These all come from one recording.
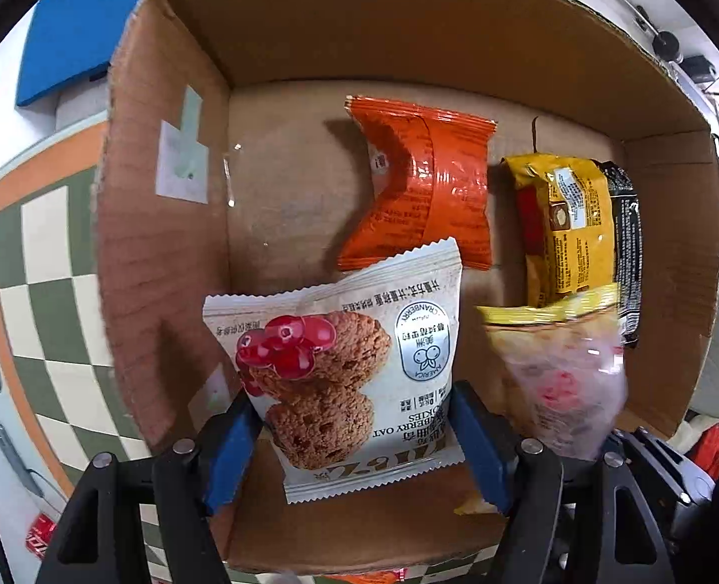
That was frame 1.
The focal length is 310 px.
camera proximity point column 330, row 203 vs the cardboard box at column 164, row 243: cardboard box at column 164, row 243
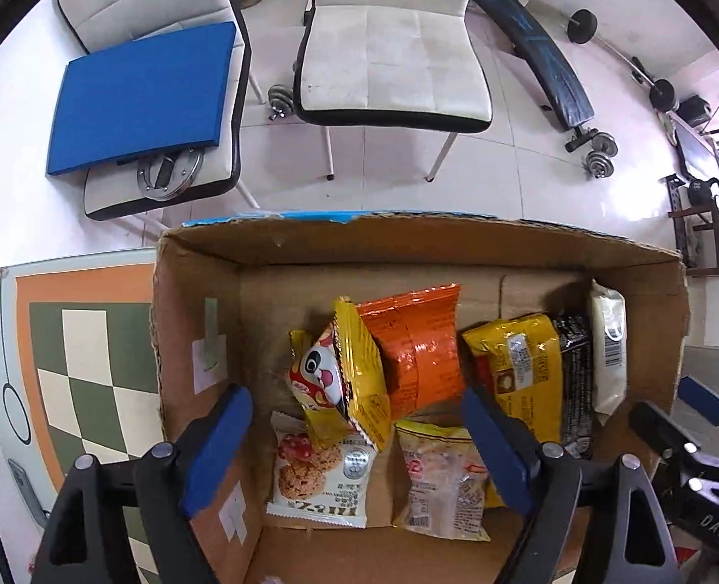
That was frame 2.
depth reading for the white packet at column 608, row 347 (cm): 17.2
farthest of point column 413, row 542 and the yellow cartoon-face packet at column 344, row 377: point column 413, row 542
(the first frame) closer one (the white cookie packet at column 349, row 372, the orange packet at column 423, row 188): white cookie packet
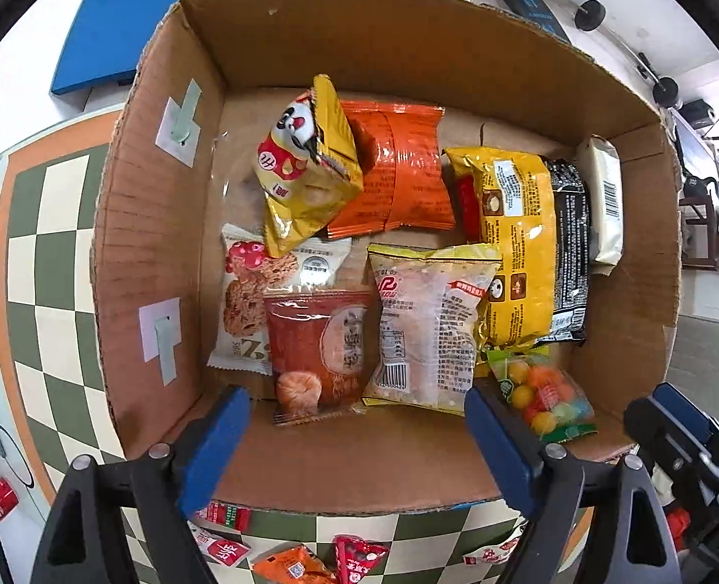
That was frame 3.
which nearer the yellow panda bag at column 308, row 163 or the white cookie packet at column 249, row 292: yellow panda bag
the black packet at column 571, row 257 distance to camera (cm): 17.9
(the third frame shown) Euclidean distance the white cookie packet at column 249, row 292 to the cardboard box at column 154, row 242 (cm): 6.5
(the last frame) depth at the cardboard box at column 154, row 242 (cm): 13.4
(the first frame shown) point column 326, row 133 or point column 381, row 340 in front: point column 381, row 340
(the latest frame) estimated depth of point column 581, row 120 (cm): 16.8
